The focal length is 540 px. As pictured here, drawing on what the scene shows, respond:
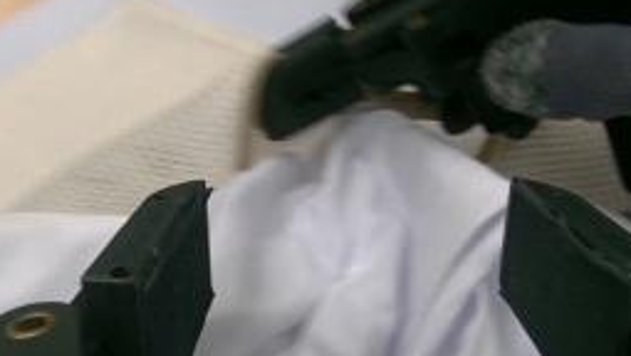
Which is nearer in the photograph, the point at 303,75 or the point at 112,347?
the point at 112,347

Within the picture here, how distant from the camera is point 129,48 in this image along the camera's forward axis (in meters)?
0.366

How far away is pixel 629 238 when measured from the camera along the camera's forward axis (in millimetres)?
78

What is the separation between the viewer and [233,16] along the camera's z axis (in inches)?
15.51

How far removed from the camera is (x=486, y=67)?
0.143 metres

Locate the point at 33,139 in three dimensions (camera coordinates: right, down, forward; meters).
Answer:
(-0.166, -0.023, 0.311)

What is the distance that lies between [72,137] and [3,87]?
71 millimetres

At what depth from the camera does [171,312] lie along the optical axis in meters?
0.078

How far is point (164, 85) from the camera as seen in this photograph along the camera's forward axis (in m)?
0.339

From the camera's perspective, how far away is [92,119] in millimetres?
321

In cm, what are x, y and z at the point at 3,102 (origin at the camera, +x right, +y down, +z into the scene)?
(-19.5, -4.7, 33.1)

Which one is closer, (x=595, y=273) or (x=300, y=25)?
(x=595, y=273)

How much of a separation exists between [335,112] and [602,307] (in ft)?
0.364

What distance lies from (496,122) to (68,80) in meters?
0.285

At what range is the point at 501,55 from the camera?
0.139 metres
